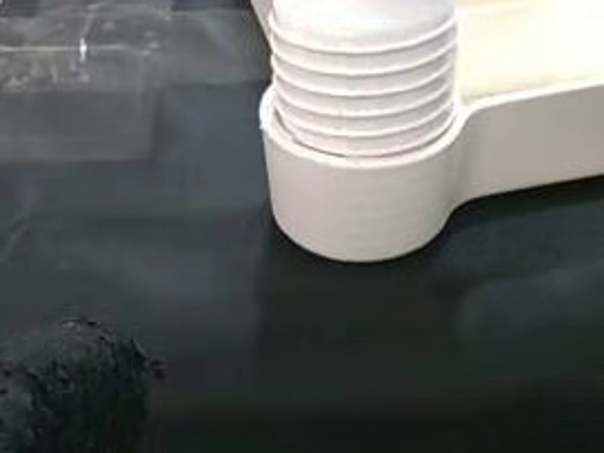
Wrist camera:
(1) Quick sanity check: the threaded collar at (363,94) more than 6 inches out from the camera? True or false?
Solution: true
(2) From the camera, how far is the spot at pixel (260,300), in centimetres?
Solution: Its depth is about 24.4 centimetres.
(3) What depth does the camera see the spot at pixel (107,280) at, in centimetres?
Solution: Roughly 25.2 centimetres.
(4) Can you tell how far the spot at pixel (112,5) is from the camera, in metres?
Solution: Looks like 0.384 metres.
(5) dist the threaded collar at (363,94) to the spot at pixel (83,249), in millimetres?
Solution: Best guess: 98 millimetres.
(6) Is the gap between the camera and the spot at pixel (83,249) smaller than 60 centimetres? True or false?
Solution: true
